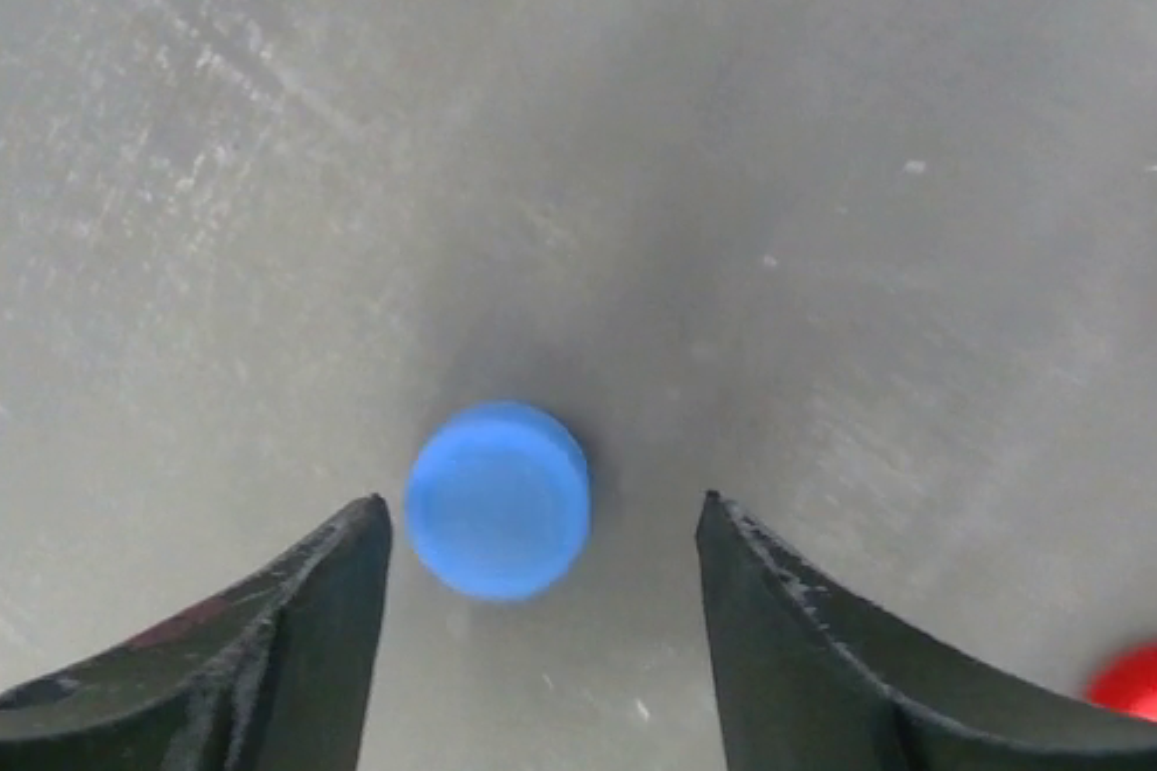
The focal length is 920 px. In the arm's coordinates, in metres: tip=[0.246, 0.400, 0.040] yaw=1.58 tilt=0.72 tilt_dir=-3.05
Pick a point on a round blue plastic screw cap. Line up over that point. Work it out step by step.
Round blue plastic screw cap: at (499, 489)
Going straight down, the gripper lands at: (548, 503)
Offset right in the image: about -0.009 m
Offset up in the image: about 0.002 m
Image right, in the arm's axes = (cos(yaw), sin(yaw)) = (cos(1.58), sin(1.58)) = (-0.009, 1.000)
Image up, in the arm's axes = (-sin(yaw), cos(yaw)) = (-1.000, -0.009)
Move = offset right * image right + offset up * image up = -0.009 * (-0.009, 1.000) + 0.002 * (-1.000, -0.009) = (-0.002, -0.009) m
New position = tip + move = (0.246, 0.400) + (-0.002, -0.009) = (0.244, 0.391) m
Length of the move = sqrt((-0.002)^2 + (-0.009)^2) = 0.009 m
Lined up already (within 0.02 m)? 0.009 < 0.02, so yes
